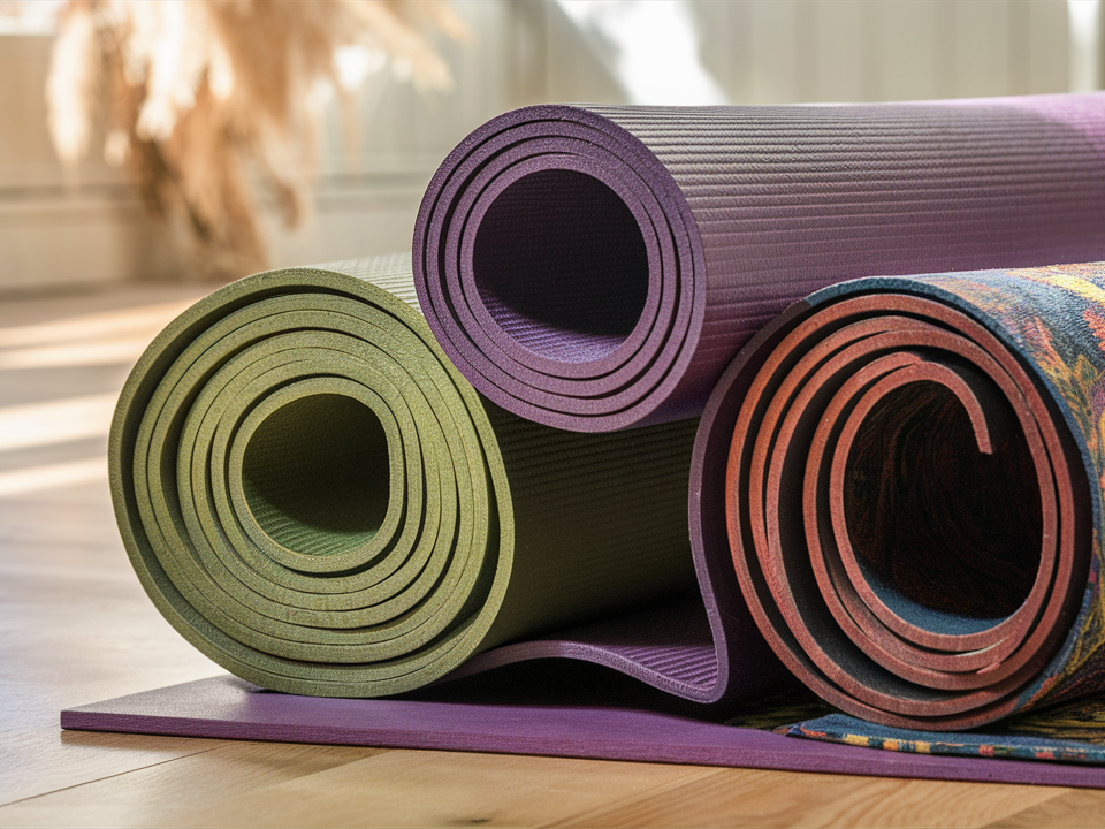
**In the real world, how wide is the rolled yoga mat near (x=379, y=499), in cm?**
13.2 centimetres.

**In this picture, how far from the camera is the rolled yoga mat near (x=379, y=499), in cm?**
85.7 centimetres.

